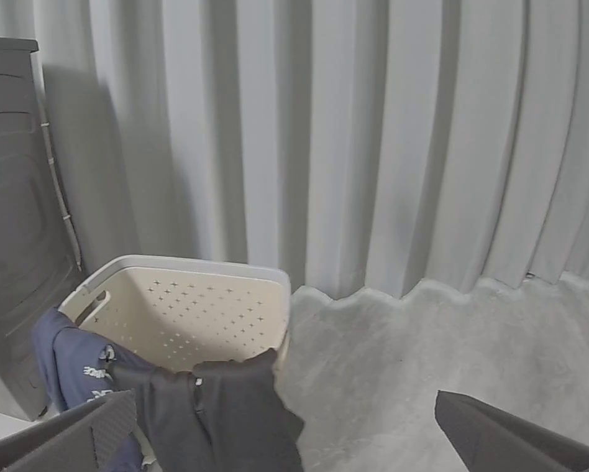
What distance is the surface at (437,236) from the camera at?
41.1 in from the camera.
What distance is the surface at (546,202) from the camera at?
35.6 in from the camera.
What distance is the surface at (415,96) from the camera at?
31.1 in from the camera.
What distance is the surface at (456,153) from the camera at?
35.9 in from the camera.
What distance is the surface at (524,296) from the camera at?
41.6 in from the camera.
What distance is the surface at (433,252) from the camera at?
42.3 in from the camera.
